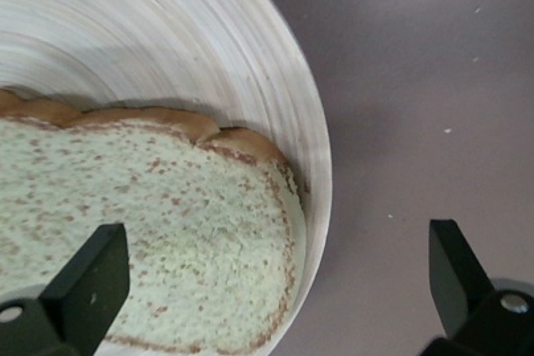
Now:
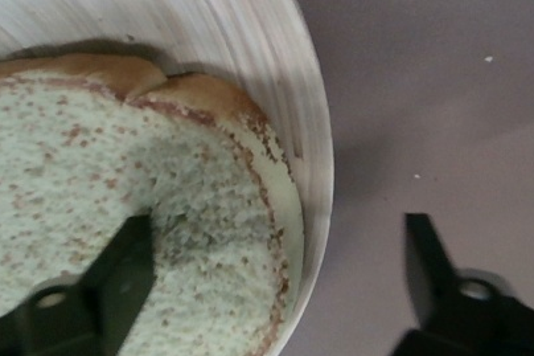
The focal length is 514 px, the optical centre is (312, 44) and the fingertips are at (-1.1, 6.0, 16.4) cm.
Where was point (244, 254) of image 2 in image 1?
[265, 258]
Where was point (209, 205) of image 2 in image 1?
[244, 221]
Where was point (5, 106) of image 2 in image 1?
[110, 141]
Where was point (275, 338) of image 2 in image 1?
[281, 322]
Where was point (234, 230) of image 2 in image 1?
[260, 240]
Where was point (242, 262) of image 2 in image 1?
[263, 264]
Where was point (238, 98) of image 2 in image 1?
[270, 148]
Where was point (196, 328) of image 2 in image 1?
[223, 314]
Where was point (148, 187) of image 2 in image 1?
[202, 205]
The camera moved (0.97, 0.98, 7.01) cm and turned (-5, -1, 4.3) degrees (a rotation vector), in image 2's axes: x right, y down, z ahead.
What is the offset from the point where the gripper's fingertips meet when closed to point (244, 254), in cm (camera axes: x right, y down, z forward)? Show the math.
Match in image 1: (265, 258)
Lens distortion: small
With the camera's turn undone = (265, 258) rotated by (5, 1, -4.3) degrees = (289, 209)
Shift in x = 289 - 244 = 45 px
Pixels from centre = 289 - 312 = -23 px
Depth = (focal length * move right - pixels from centre * move ahead) / shift = (514 * 0.97 - (-23) * 7.01) / 45 = (498.58 - (-161.23)) / 45 = 659.81 / 45 = 14.7 cm
Right of the camera = (x - centre x) * depth / focal length = (244 - 312) * 14.7 / 514 = -1.9 cm
Down from the camera = (y - centre y) * depth / focal length = (254 - 44) * 14.7 / 514 = 6.0 cm
Offset = (right, down, depth) - fingertips = (-1.9, 6.0, 14.7) - (-1.1, 6.0, 16.4) = (-0.8, 0.0, -1.7) cm
Between the fingers? yes
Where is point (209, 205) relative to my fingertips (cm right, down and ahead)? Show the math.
Match in image 1: (244, 221)
Lens distortion: small
With the camera's turn undone = (244, 221) rotated by (5, 1, -4.3) degrees = (266, 176)
Shift in x = 266 - 209 = 57 px
Pixels from centre = 266 - 312 = -46 px
Depth = (focal length * move right - pixels from centre * move ahead) / shift = (514 * 0.97 - (-46) * 7.01) / 57 = (498.58 - (-322.46)) / 57 = 821.04 / 57 = 14.4 cm
Right of the camera = (x - centre x) * depth / focal length = (209 - 312) * 14.4 / 514 = -2.9 cm
Down from the camera = (y - centre y) * depth / focal length = (205 - 44) * 14.4 / 514 = 4.5 cm
Offset = (right, down, depth) - fingertips = (-2.9, 4.5, 14.4) - (-1.1, 6.0, 16.4) = (-1.8, -1.5, -2.0) cm
Between the fingers? maybe
